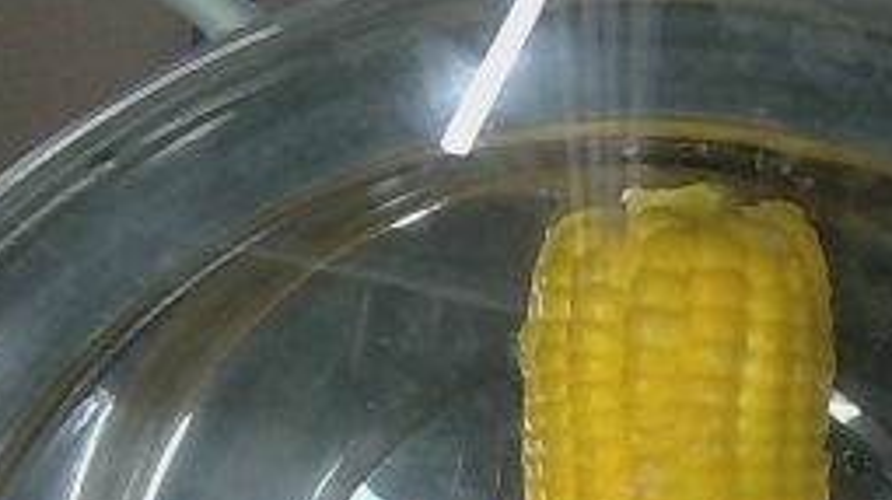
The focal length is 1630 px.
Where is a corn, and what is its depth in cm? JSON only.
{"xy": [680, 305], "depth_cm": 24.2}
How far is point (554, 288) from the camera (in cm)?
25.2
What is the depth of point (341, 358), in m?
0.282
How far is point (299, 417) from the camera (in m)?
0.284
